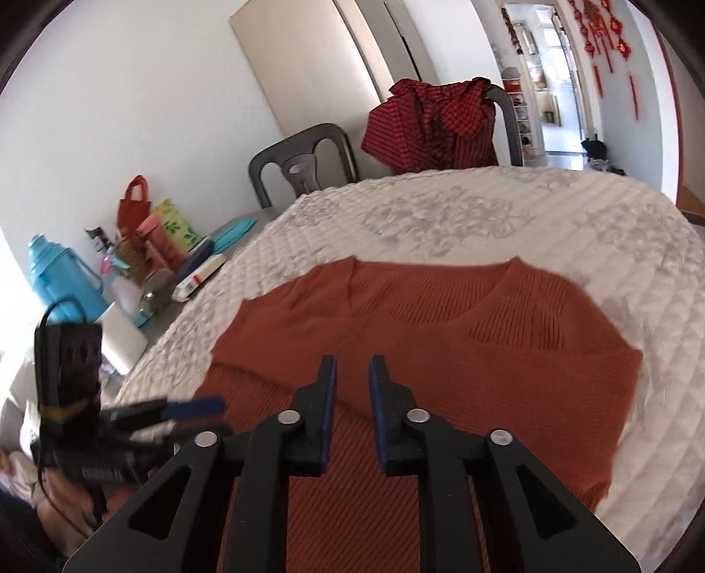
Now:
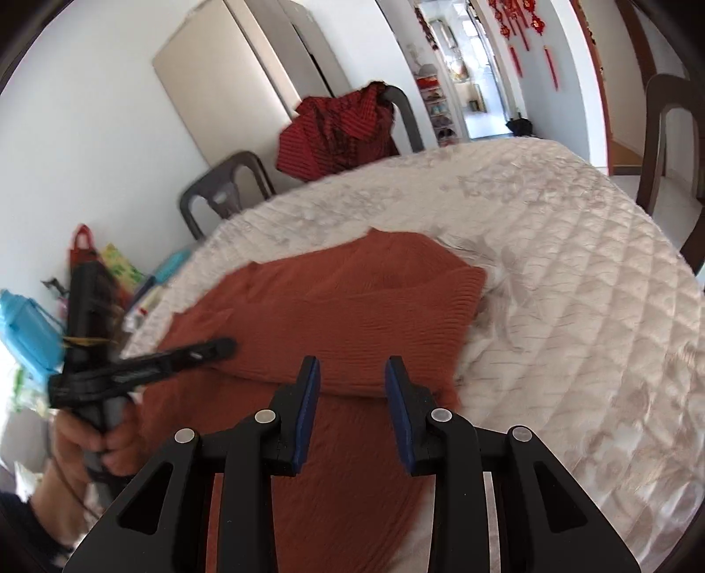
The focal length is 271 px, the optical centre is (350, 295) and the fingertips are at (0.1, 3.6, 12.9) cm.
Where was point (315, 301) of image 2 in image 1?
[459, 341]
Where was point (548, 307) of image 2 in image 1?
[671, 397]
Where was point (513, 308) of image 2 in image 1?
[650, 393]
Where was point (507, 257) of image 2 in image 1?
[646, 332]
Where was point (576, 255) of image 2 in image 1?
[693, 344]
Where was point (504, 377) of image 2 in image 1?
[635, 465]
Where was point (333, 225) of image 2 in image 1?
[454, 234]
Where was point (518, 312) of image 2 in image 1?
[652, 399]
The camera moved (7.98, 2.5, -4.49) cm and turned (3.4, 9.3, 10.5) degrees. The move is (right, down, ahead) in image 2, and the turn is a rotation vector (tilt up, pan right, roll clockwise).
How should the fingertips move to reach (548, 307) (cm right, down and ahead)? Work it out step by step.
In image 1: (671, 397)
Lens distortion: too large to triangulate
Depth by eye ≈ 13.7 cm
Right of the camera ≈ 12.5 cm
Down from the camera ≈ 0.8 cm
From the fingertips = (right, down, depth) − fingertips = (12.5, 0.8, 13.7) − (0.1, 3.6, 12.9) = (12.4, -2.8, 0.8) cm
Between the fingers? no
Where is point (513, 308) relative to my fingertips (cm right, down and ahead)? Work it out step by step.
In image 1: (650, 393)
Lens distortion: too large to triangulate
Depth by eye ≈ 15.0 cm
Right of the camera ≈ 10.4 cm
Down from the camera ≈ 0.8 cm
From the fingertips = (right, down, depth) − fingertips = (10.4, 0.8, 15.0) − (0.1, 3.6, 12.9) = (10.3, -2.8, 2.1) cm
Between the fingers? no
